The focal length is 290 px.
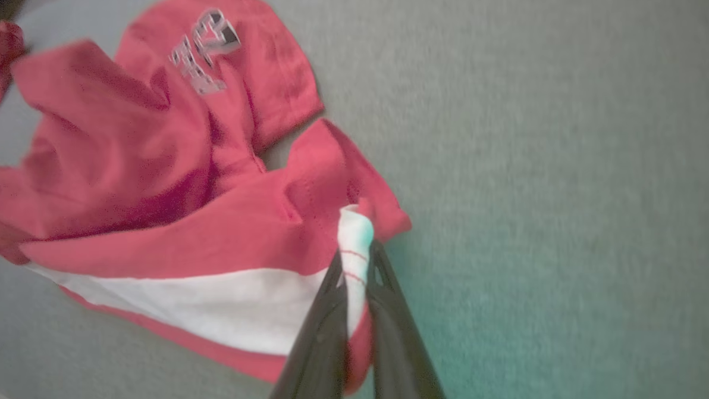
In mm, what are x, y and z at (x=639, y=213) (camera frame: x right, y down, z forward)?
(121, 6, 120)

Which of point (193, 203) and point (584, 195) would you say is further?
point (193, 203)

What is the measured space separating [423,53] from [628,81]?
102mm

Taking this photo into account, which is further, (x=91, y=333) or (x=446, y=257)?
(x=91, y=333)

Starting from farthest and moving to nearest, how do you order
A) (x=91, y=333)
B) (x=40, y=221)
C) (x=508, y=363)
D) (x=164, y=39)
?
1. (x=164, y=39)
2. (x=91, y=333)
3. (x=40, y=221)
4. (x=508, y=363)

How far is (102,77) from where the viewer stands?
149mm

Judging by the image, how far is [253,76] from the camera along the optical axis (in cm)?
18.4

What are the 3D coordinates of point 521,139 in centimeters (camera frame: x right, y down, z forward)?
(8.0, -2.9, 14.2)

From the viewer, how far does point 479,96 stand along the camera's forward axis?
155 mm

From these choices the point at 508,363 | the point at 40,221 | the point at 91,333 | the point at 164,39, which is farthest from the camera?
the point at 164,39

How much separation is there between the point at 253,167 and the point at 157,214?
57 millimetres

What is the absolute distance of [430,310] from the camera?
0.423 feet

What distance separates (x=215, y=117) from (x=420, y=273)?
143 mm

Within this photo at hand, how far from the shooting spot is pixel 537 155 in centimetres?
13.8

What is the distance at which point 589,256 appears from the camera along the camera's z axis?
12.0 centimetres

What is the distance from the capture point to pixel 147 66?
18.8cm

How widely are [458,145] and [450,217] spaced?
3.7 centimetres

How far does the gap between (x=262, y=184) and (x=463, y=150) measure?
9.8cm

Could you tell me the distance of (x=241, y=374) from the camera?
14.5 centimetres

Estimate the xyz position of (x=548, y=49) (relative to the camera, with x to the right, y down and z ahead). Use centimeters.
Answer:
(10.1, -7.8, 15.6)

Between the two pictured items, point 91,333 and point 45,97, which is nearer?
point 45,97

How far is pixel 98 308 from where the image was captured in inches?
7.06

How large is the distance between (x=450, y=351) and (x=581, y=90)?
139 millimetres
